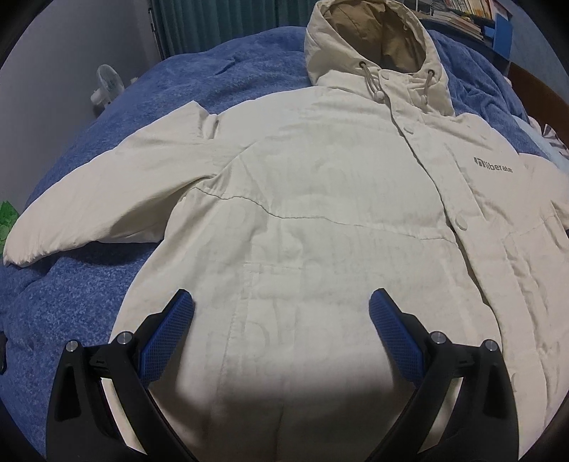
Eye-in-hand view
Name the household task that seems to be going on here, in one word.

Folding

In this picture, how far from the camera is the blue fleece blanket at 213,63? (Unit: centimeters)

49.3

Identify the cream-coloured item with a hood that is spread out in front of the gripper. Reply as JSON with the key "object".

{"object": "jacket"}

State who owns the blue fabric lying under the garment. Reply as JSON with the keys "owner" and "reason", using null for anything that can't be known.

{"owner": null, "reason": "The photo doesn't show who owns the blue fabric."}

closer to camera: point 378,209 or point 246,101?

point 378,209

